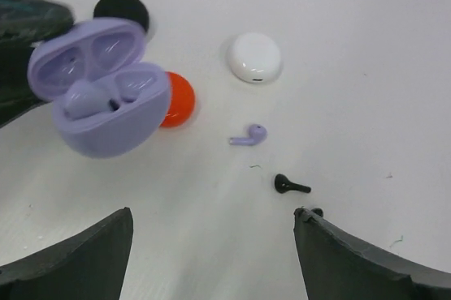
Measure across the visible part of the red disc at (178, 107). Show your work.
Actual span ~ 4.2 cm
Edge pixels: (176, 126), (182, 77)
Span in the image = sqrt((182 - 176)**2 + (126 - 77)**2) = 49 px
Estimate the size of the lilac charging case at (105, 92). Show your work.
Actual span ~ 4.8 cm
Edge pixels: (71, 30), (135, 146)
Span in the image = sqrt((135 - 71)**2 + (146 - 30)**2) = 132 px
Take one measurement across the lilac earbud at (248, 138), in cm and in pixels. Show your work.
Actual span ~ 2.6 cm
Edge pixels: (238, 145), (264, 128)
Span in the image = sqrt((264 - 238)**2 + (145 - 128)**2) = 31 px
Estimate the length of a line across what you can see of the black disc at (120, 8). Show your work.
Actual span ~ 4.5 cm
Edge pixels: (99, 2), (148, 17)
Span in the image = sqrt((148 - 99)**2 + (17 - 2)**2) = 51 px
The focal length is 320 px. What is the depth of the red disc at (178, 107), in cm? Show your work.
Distance = focal length * actual span / span in the image = 320 * 4.2 / 49 = 27.4 cm
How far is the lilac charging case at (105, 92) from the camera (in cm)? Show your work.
Distance = focal length * actual span / span in the image = 320 * 4.8 / 132 = 11.6 cm
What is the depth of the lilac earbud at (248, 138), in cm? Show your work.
Distance = focal length * actual span / span in the image = 320 * 2.6 / 31 = 26.8 cm
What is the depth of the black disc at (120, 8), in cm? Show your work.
Distance = focal length * actual span / span in the image = 320 * 4.5 / 51 = 28.2 cm
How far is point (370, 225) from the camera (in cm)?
26.9
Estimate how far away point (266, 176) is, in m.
0.27
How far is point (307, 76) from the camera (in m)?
0.30
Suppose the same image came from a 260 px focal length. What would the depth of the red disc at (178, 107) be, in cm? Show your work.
Distance = focal length * actual span / span in the image = 260 * 4.2 / 49 = 22.3 cm
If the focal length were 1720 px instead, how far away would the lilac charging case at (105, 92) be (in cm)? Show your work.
Distance = focal length * actual span / span in the image = 1720 * 4.8 / 132 = 62.5 cm
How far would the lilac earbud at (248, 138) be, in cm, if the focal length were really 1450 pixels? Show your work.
Distance = focal length * actual span / span in the image = 1450 * 2.6 / 31 = 121.6 cm
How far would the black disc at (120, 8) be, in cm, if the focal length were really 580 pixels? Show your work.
Distance = focal length * actual span / span in the image = 580 * 4.5 / 51 = 51.2 cm
